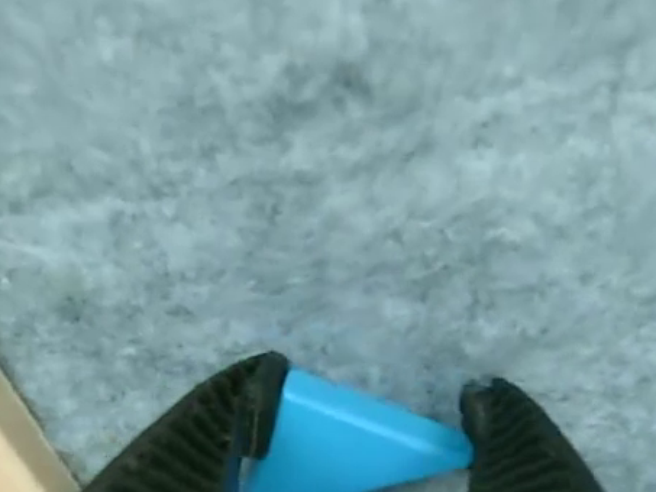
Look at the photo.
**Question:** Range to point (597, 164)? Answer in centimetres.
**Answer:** 9.8 cm

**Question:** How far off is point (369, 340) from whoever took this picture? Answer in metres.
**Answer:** 0.111 m

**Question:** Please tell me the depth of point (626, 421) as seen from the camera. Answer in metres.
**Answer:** 0.113 m

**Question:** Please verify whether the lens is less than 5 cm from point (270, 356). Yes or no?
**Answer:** no

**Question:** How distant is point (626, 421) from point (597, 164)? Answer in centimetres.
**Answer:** 4.7 cm

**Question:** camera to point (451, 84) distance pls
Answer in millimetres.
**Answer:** 95 mm

